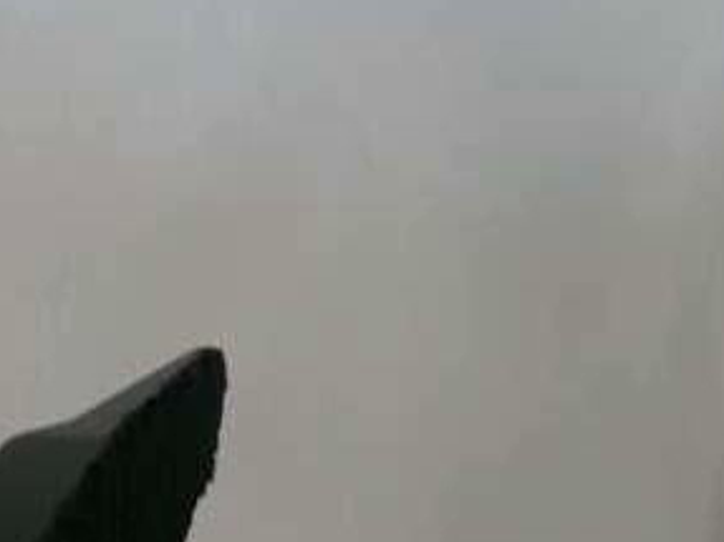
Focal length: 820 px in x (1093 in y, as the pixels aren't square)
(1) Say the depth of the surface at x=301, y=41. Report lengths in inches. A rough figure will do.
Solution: approx. 19in
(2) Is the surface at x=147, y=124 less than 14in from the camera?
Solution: no
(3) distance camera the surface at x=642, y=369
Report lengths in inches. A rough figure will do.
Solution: approx. 19in
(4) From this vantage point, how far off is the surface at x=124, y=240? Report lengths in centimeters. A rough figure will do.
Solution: approx. 53cm
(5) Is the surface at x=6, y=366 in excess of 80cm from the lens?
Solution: no
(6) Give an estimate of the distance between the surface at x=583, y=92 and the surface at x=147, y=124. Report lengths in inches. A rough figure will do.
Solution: approx. 10in
